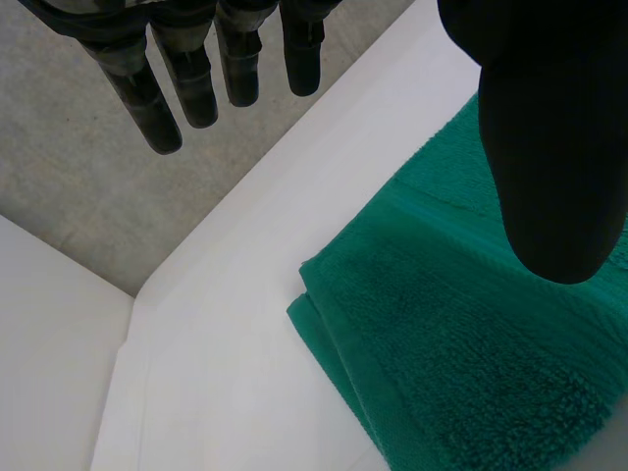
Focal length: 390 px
**Relative to the camera, is the spot at x=393, y=315 nearer than the spot at x=125, y=291? Answer in JSON.**
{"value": true}

**Which is at less depth: the spot at x=322, y=347 or the spot at x=54, y=360? Answer in JSON.**
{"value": "spot at x=322, y=347"}

**Okay, how far behind the spot at x=248, y=73 does the spot at x=395, y=212 sit (mm)? Answer in JSON.**
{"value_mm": 114}

**distance camera the spot at x=112, y=160
Use mm. Answer in JSON.**
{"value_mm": 591}

**Give the 3D distance separating the spot at x=393, y=315 and the spot at x=125, y=291. Use mm. Answer in JSON.**
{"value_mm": 585}

**Measure how far the spot at x=248, y=73 and the spot at x=395, y=212 are from each other. Use mm. Answer in JSON.**
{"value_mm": 152}

